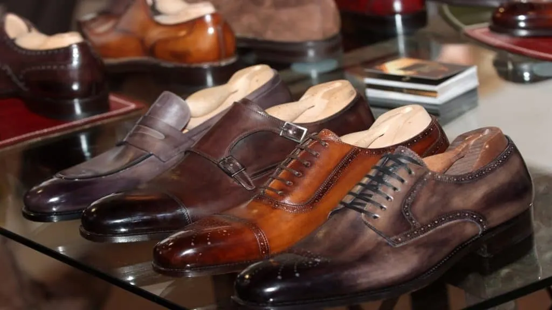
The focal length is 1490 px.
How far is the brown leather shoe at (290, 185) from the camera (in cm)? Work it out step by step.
Edge pixels: (162, 273), (427, 111)
True size across the view ≈ 25.2 cm
Apparent size = sqrt((427 - 162)^2 + (273 - 111)^2) = 311 px
Distance from the camera = focal length * true size / apparent size = 1490 * 25.2 / 311 = 120.7 cm
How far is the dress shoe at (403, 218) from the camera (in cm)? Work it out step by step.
Edge pixels: (253, 308), (498, 129)
True size across the view ≈ 23.8 cm
Apparent size = sqrt((498 - 253)^2 + (308 - 129)^2) = 303 px
Distance from the camera = focal length * true size / apparent size = 1490 * 23.8 / 303 = 117.0 cm
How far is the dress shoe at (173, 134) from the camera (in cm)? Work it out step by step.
Edge pixels: (21, 213), (276, 70)
True size across the view ≈ 26.9 cm
Apparent size = sqrt((276 - 21)^2 + (213 - 70)^2) = 292 px
Distance from the camera = focal length * true size / apparent size = 1490 * 26.9 / 292 = 137.3 cm
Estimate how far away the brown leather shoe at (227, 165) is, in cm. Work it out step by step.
Edge pixels: (100, 240), (356, 89)
True size across the view ≈ 25.7 cm
Apparent size = sqrt((356 - 100)^2 + (240 - 89)^2) = 297 px
Distance from the camera = focal length * true size / apparent size = 1490 * 25.7 / 297 = 128.9 cm
